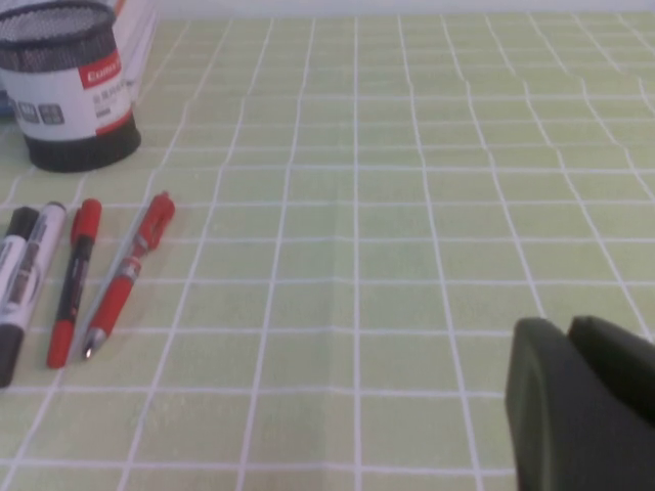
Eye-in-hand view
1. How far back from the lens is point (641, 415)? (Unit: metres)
approx. 0.081 m
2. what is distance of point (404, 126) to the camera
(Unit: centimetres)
approx. 49.4 cm
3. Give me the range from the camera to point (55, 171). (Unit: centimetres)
approx. 45.4 cm
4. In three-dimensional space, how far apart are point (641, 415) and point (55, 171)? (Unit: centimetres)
approx. 44.8 cm
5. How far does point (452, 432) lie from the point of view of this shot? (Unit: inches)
approx. 10.5 in
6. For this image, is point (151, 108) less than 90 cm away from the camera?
yes
